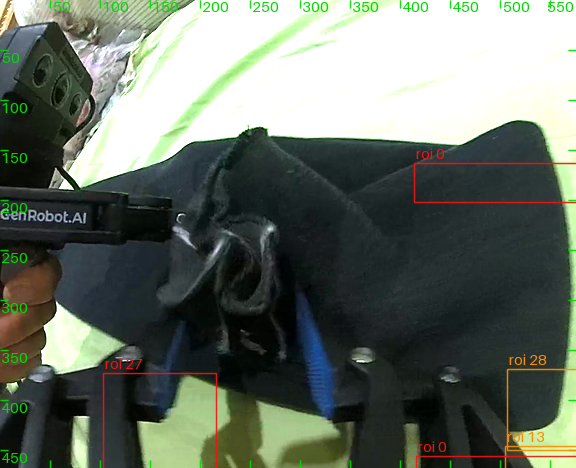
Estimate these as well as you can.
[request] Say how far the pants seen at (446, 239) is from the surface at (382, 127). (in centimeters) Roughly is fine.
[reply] 7
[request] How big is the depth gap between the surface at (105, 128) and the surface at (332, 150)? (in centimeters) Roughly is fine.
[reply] 22
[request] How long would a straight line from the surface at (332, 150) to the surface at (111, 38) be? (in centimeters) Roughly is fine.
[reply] 57
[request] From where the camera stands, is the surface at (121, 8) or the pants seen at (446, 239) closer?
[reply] pants seen at (446, 239)
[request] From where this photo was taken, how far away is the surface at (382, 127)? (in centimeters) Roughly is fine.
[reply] 16
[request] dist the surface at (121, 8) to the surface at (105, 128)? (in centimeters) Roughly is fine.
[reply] 27
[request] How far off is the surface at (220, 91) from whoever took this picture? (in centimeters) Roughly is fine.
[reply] 25
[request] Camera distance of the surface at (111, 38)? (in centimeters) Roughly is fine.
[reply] 43
